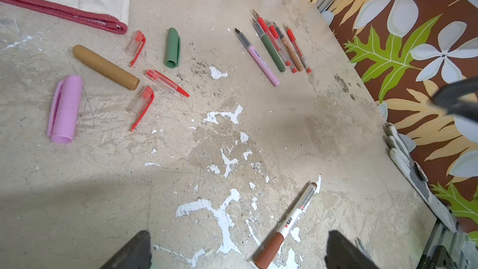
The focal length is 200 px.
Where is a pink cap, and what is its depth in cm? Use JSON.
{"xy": [65, 105], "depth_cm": 16.0}
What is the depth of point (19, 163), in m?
0.140
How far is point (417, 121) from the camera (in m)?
0.583
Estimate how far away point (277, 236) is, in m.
0.215
